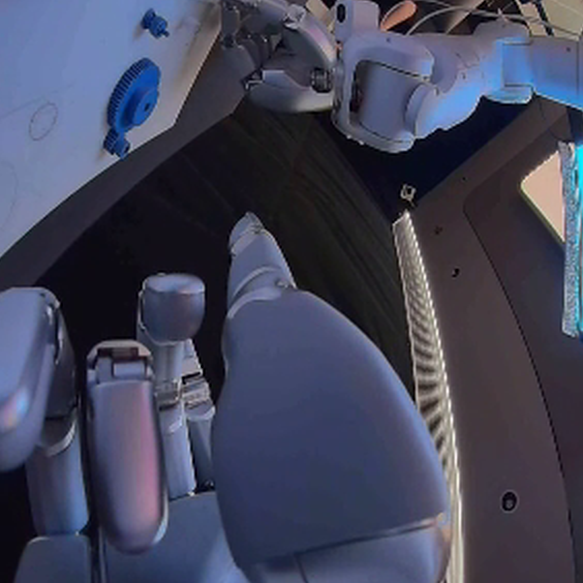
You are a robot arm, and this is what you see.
I'd like the distance from the camera to the gear at (131, 98). [centimetres] It's roughly 19.6 centimetres from the lens.
When you look at this photo, can you tell me which of the two, the point at (447, 273) or the point at (71, 54), is positioned farther away from the camera that took it? The point at (447, 273), it's more distant.
What distance separates the gear at (131, 98) from the point at (116, 129), in centimetres? It's about 2.7 centimetres.
Need depth of the point at (116, 129) from the camera. [centimetres] It's roughly 20.5 centimetres from the lens.
What's the depth of the point at (65, 164) in this frame, in centimetres? Close to 17.4 centimetres.
Can you tell how far the point at (472, 404) is from the camera, in centimetres? Looks like 147.6 centimetres.
Is the camera more than 140 centimetres away from the point at (431, 298)? True or false? true
Depth estimate for the point at (34, 73), please. [centimetres] Around 9.2 centimetres.
